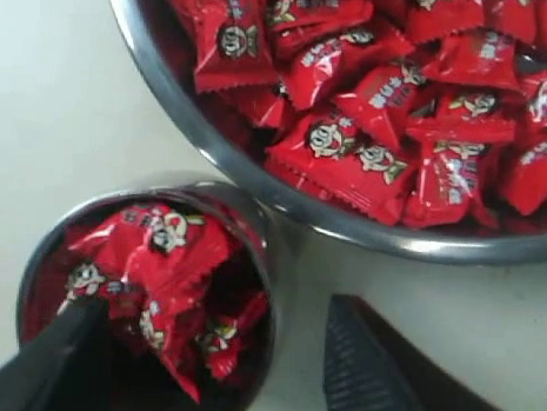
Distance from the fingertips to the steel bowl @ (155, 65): 3.8 in.
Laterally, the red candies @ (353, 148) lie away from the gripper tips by 1.8 in right.
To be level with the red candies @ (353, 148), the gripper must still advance 3.2 in.
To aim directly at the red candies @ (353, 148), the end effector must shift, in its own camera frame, up.
